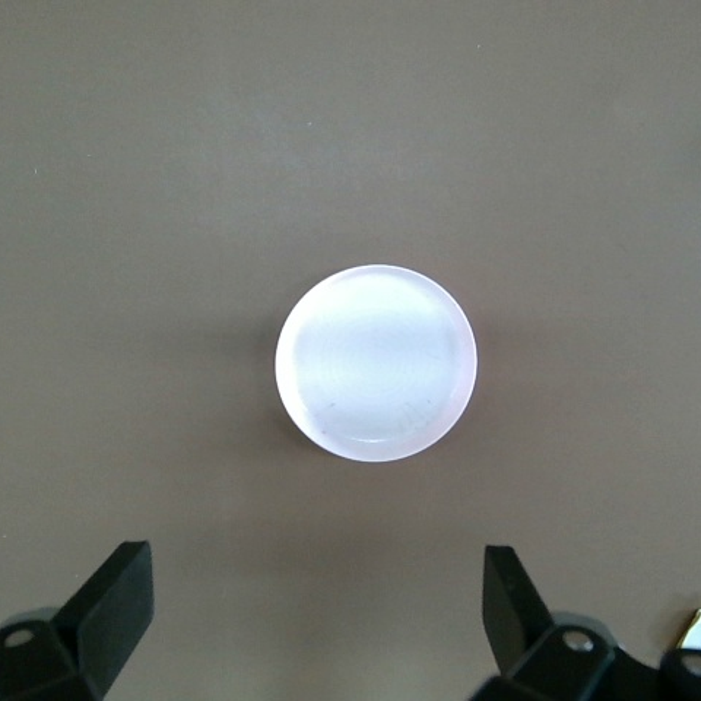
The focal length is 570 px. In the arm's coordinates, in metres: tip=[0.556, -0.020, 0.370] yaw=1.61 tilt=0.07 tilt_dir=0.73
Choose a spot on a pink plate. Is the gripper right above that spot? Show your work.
Pink plate: at (377, 362)
Where the gripper would land: (326, 349)
Gap right in the image ≈ 0.048 m
Gap up in the image ≈ -0.014 m
Image right, in the arm's axes = (cos(yaw), sin(yaw)) = (cos(1.61), sin(1.61)) = (-0.039, 0.999)
Image up, in the arm's axes = (-sin(yaw), cos(yaw)) = (-0.999, -0.039)
Move = gap right * image right + gap up * image up = 0.048 * (-0.039, 0.999) + (-0.014) * (-0.999, -0.039) = (0.012, 0.048) m
Goal = tip + move = (0.556, -0.020) + (0.012, 0.048) = (0.568, 0.028) m
Length of the move = sqrt(0.012^2 + 0.048^2) = 0.049 m
Lined up (within 0.02 m)? 0.049 >= 0.02, so no
